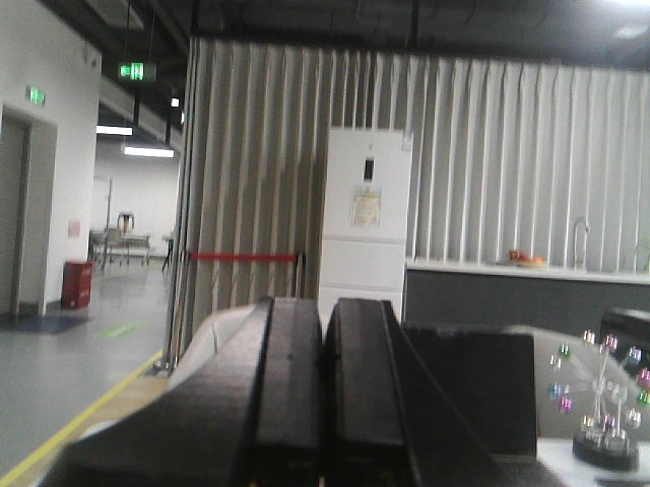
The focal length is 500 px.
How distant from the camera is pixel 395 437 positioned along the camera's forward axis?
0.235 feet

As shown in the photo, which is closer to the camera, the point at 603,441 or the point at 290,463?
the point at 290,463

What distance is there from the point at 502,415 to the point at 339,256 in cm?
243.4

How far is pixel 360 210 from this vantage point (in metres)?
3.279

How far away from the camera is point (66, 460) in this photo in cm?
6.3

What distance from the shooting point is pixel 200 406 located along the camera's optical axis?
7.4cm

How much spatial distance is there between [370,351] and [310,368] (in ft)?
0.039

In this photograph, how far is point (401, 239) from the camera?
10.748ft

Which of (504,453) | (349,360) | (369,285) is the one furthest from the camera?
(369,285)

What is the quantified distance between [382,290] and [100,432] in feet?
10.721

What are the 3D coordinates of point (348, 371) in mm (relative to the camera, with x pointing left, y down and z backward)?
(-4, 26, -87)

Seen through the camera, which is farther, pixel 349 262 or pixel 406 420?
pixel 349 262

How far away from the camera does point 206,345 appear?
1.156 metres

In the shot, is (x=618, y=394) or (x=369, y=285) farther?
(x=369, y=285)

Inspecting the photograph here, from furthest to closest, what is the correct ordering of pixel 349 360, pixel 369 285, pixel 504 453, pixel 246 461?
pixel 369 285 > pixel 504 453 > pixel 349 360 > pixel 246 461

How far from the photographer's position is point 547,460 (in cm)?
87.4

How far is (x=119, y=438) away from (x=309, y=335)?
0.134ft

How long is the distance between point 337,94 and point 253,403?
3.973m

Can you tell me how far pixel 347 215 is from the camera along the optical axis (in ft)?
10.771

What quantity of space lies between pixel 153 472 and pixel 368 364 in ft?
0.130

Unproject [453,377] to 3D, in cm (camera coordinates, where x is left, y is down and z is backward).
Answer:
(-22.3, 27.4, -87.4)

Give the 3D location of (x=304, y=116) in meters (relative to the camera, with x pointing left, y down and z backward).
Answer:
(0.171, -0.826, -3.917)

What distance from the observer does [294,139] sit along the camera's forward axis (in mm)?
3920
